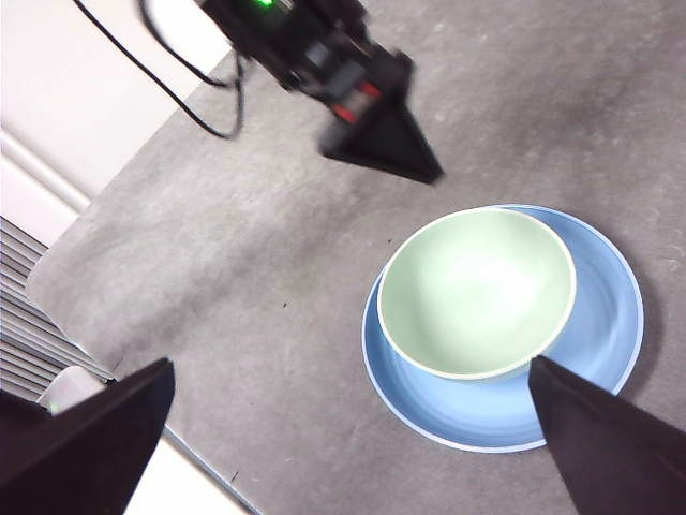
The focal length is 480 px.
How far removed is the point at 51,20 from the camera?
3.586 ft

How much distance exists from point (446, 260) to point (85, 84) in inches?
45.80

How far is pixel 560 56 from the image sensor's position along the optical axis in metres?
0.510

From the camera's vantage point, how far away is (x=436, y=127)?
1.738 ft

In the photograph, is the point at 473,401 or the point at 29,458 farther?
the point at 473,401

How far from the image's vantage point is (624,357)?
0.308 m

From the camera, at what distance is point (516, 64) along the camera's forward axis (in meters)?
0.533

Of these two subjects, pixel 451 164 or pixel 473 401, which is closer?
pixel 473 401

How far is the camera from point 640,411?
0.303ft

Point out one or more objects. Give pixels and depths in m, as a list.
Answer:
- bowl (476, 290): 0.396 m

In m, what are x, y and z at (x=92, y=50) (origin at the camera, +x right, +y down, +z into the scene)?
(-0.624, -0.494, 1.169)

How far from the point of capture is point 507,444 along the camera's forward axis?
0.995ft

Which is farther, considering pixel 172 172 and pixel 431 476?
pixel 172 172

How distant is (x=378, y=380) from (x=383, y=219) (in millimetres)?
180

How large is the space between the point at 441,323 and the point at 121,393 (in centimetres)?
31.1

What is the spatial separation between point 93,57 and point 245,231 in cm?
91.0

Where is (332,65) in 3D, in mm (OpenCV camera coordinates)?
(-11, -109, 277)

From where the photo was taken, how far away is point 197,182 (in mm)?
672
